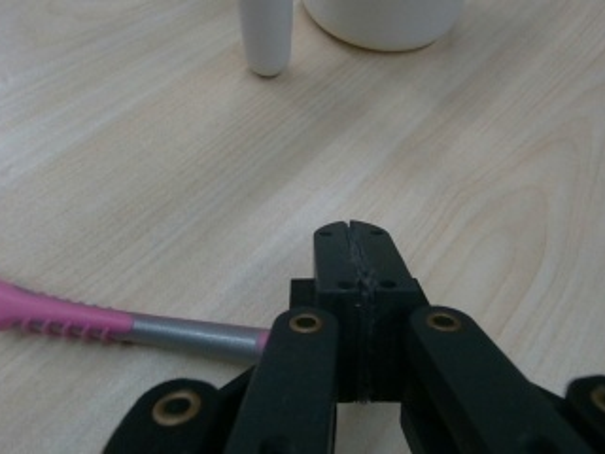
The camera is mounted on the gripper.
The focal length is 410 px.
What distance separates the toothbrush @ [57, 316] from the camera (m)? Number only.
0.106
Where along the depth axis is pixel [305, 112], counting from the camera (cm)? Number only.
15.2
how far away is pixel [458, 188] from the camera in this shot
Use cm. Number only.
13.9
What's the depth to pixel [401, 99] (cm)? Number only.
15.9
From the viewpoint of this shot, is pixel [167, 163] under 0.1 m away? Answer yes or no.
No
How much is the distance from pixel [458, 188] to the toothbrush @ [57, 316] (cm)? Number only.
12.6
